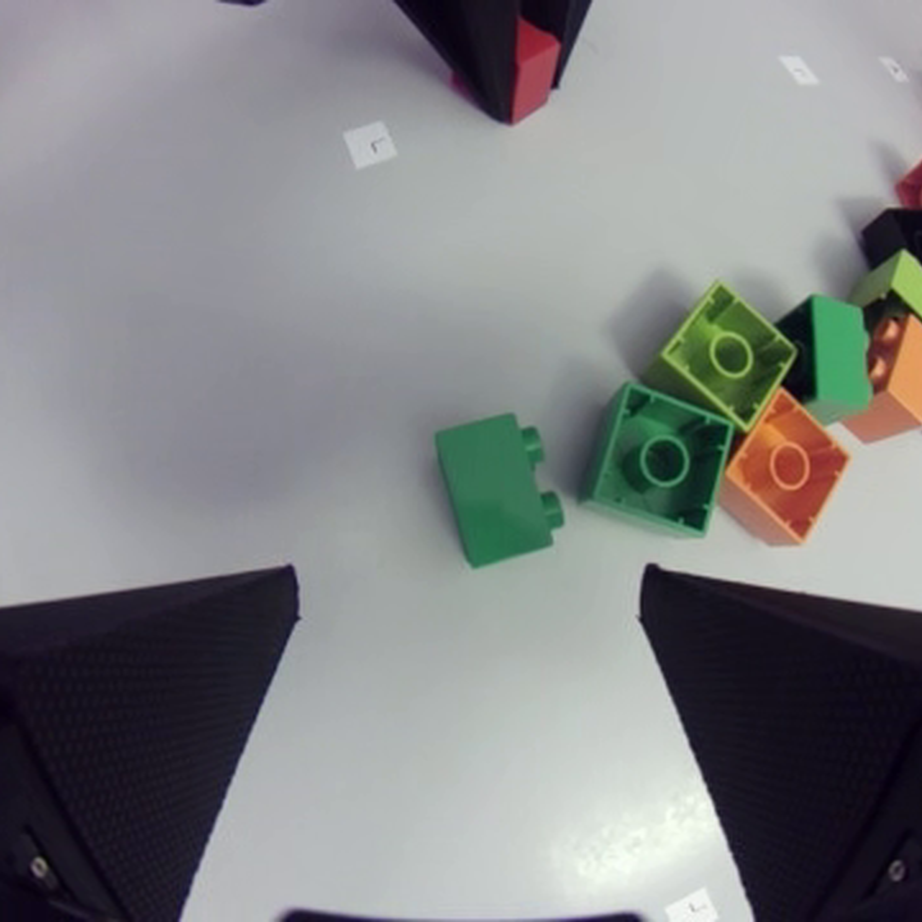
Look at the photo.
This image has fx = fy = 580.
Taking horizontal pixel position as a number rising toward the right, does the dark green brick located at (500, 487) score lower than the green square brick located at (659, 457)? yes
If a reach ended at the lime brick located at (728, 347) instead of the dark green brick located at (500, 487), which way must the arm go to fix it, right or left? left
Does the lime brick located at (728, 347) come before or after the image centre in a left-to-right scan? after
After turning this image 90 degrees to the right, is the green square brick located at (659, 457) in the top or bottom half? bottom
